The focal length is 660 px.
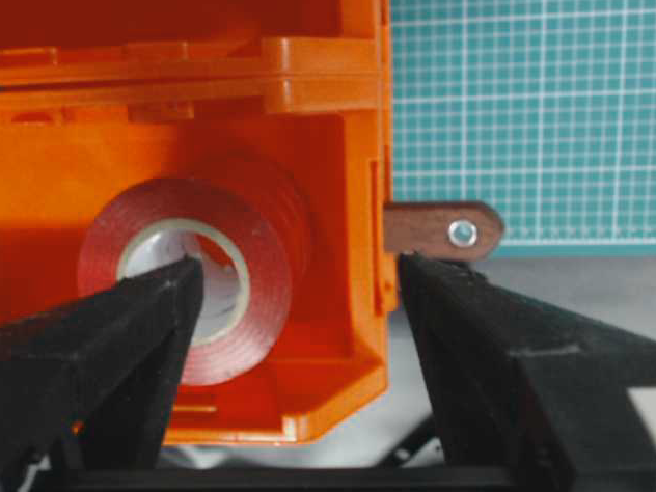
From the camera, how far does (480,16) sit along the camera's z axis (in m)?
0.432

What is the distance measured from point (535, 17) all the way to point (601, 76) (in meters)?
0.057

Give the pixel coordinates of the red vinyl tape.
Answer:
(267, 268)

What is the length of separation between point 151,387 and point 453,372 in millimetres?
62

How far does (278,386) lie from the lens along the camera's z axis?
21.1 centimetres

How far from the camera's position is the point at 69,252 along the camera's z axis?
259 millimetres

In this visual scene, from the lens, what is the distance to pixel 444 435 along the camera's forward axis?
13.2 centimetres

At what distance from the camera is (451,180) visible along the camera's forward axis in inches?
18.15

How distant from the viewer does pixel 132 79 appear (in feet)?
0.572

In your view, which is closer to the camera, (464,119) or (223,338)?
(223,338)

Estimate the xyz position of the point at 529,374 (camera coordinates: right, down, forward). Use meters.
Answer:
(0.028, 0.018, 0.091)

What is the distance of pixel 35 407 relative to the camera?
0.086 m

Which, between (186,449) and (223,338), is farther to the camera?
(186,449)

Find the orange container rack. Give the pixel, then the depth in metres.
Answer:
(337, 152), 0.234 metres

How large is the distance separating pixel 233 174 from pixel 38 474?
0.448ft

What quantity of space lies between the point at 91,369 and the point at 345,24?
0.145m

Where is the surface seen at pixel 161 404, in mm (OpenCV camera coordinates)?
(-33, 32, 131)

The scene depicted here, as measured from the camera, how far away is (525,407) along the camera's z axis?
0.304 ft

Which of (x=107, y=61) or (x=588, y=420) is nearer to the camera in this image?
(x=588, y=420)
